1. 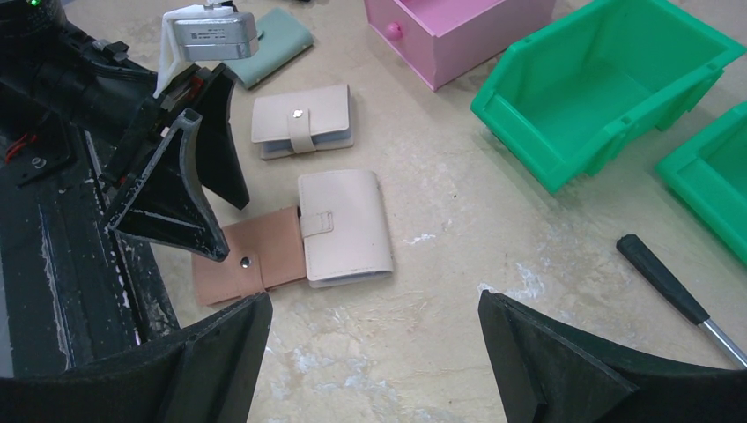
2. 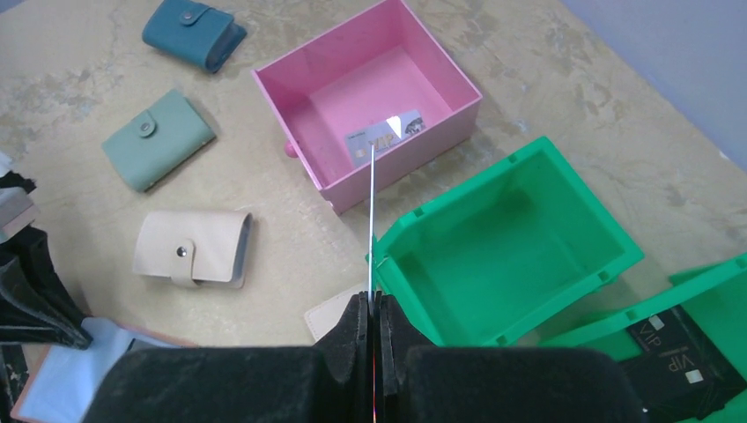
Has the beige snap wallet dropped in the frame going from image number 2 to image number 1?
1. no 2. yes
1.
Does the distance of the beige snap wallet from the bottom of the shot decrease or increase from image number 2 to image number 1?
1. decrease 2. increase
2.
